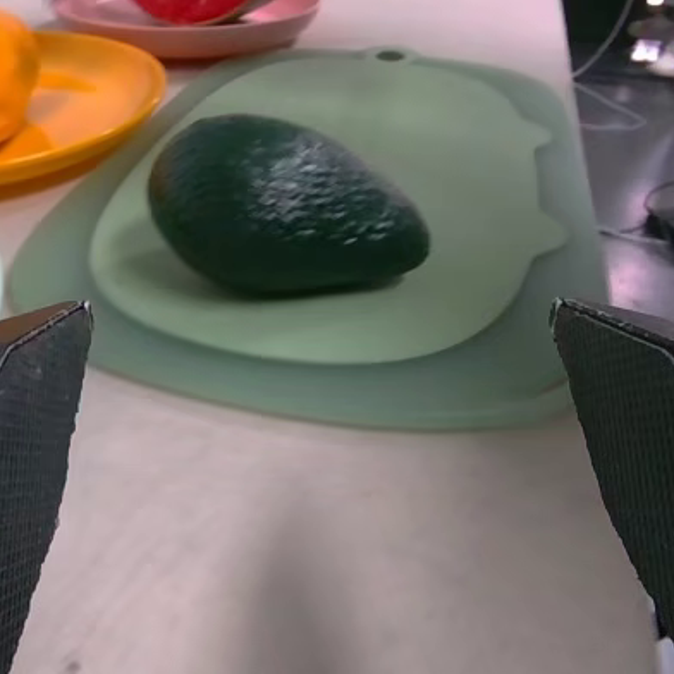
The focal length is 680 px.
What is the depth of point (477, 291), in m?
0.219
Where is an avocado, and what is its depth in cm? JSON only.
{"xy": [263, 202], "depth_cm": 20.5}
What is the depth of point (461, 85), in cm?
38.6
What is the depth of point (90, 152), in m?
0.296
